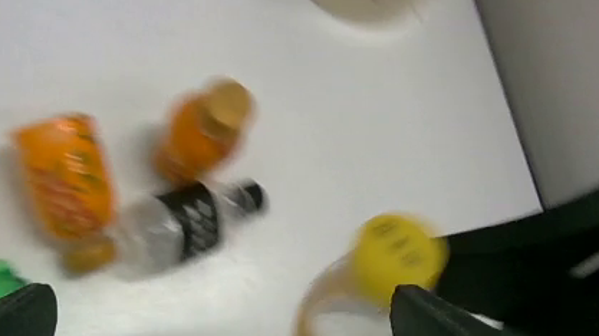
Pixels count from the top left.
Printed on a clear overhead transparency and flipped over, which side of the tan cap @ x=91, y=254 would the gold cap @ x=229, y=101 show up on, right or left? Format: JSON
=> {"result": "left"}
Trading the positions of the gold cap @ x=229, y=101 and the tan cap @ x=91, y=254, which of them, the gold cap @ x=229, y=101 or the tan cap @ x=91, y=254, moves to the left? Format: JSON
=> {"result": "the gold cap"}
